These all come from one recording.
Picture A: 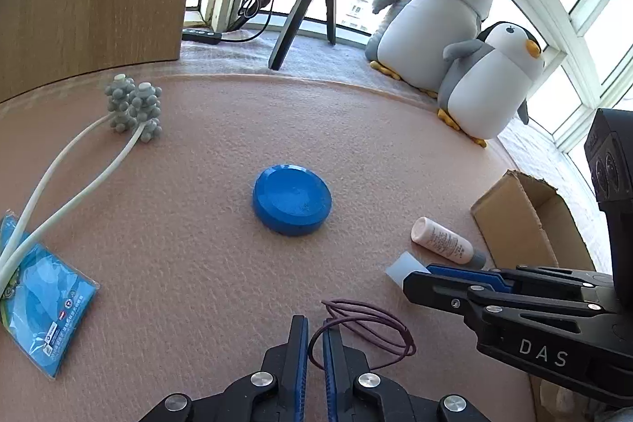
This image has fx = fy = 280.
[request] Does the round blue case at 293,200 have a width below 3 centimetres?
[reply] no
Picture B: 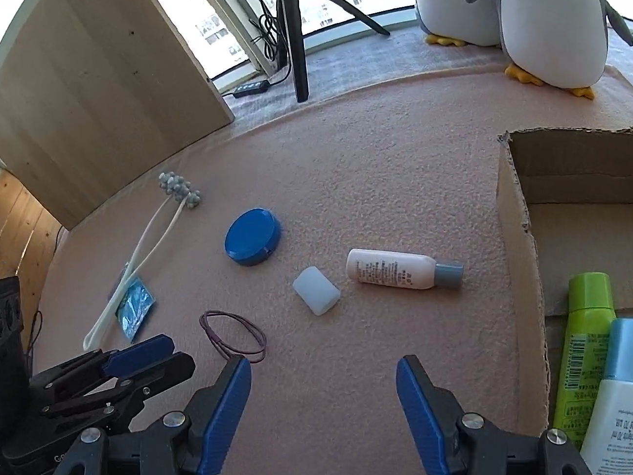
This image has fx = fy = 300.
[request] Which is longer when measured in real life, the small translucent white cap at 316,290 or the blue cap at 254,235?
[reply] the blue cap
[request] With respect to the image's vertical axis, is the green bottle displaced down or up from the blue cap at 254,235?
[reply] down
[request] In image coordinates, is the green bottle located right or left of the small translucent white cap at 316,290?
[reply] right
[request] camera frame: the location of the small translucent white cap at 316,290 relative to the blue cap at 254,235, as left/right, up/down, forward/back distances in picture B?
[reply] 5.2 centimetres right, 4.3 centimetres down, 4.0 centimetres back
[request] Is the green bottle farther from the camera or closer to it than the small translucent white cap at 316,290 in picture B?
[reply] closer
